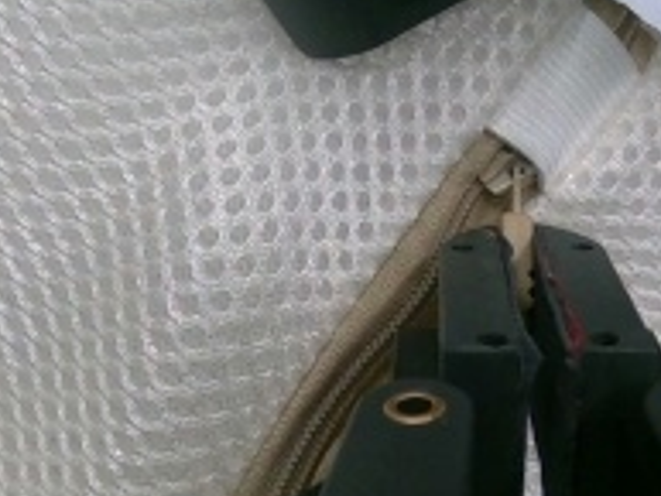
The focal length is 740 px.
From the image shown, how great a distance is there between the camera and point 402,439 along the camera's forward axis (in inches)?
2.64

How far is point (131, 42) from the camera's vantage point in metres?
0.144

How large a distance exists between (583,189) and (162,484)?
0.091m

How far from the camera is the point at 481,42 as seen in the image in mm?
135

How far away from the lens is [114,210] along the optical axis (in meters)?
0.147

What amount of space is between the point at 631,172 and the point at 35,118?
114 millimetres

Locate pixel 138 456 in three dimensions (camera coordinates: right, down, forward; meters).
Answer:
(-0.032, 0.035, 0.131)

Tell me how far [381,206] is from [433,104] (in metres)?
0.021

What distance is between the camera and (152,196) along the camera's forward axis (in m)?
0.144

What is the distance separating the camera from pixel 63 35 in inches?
5.72

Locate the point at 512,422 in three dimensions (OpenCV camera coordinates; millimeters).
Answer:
(19, 19, 77)

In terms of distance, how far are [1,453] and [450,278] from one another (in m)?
0.100

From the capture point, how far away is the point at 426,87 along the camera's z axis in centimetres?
13.7

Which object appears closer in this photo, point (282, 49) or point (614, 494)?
point (614, 494)

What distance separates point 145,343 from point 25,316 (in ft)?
0.083

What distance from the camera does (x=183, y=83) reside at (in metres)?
0.143

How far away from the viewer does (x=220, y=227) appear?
0.142m

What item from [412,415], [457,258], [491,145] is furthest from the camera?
[491,145]

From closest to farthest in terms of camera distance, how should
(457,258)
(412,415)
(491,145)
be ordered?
(412,415) < (457,258) < (491,145)

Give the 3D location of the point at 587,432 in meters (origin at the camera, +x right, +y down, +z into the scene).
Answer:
(0.027, 0.019, 0.075)

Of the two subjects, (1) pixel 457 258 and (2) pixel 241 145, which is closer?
(1) pixel 457 258
